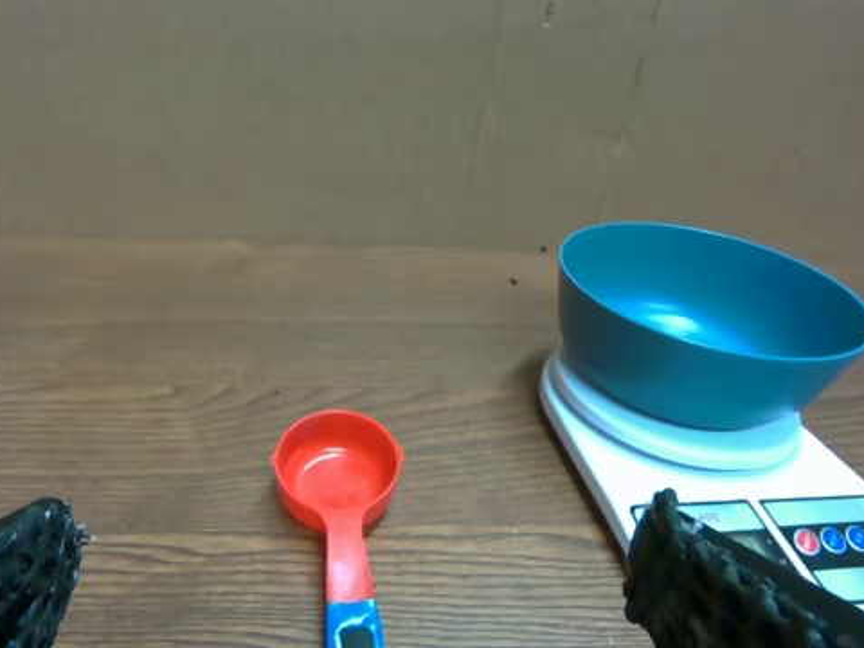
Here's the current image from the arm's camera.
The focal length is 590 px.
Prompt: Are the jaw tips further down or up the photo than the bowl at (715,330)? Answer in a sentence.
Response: In the photo, the jaw tips appear further down.

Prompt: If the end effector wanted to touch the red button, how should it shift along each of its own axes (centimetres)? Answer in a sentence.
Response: The move is 21.9 cm right, 14.9 cm down and 13.9 cm forward.

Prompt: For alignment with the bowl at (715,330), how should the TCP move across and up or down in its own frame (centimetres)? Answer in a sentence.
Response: The alignment correction needed for the bowl at (715,330) in the tool frame is 24.4 cm right and 10.8 cm down.

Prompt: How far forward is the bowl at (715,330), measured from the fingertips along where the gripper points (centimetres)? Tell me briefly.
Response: The bowl at (715,330): 29.0 cm.

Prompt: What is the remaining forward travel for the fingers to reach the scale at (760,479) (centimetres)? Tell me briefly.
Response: 17.5 cm or so.

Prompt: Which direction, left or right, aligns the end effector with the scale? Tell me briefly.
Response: Right, as far as I can tell.

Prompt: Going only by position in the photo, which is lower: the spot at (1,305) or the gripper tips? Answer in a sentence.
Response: The gripper tips are lower in the photo.

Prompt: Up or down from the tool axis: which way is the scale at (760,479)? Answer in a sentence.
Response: In the end effector's frame, the vertical direction toward the scale at (760,479) is down.

